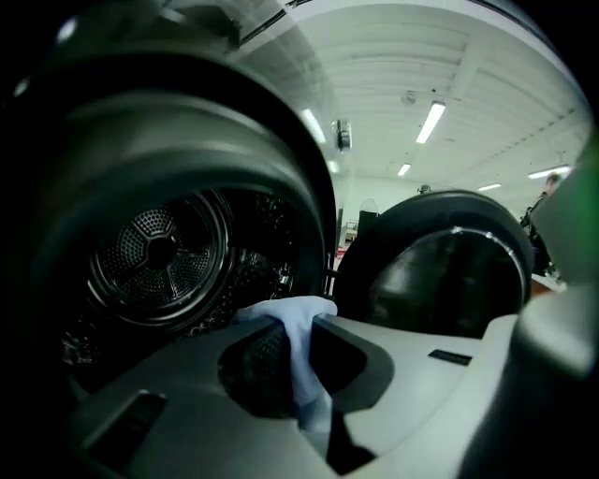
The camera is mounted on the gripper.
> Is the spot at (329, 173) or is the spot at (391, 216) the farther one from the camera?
Of the spot at (329, 173) and the spot at (391, 216), the camera is farther from the spot at (391, 216).
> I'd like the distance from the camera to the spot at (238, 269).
The spot at (238, 269) lies at roughly 55.5 centimetres from the camera.
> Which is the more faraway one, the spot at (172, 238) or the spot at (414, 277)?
Of the spot at (172, 238) and the spot at (414, 277), the more distant from the viewpoint is the spot at (172, 238).
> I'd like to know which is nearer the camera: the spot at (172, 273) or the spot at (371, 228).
Between the spot at (172, 273) and the spot at (371, 228), the one more in the foreground is the spot at (371, 228).
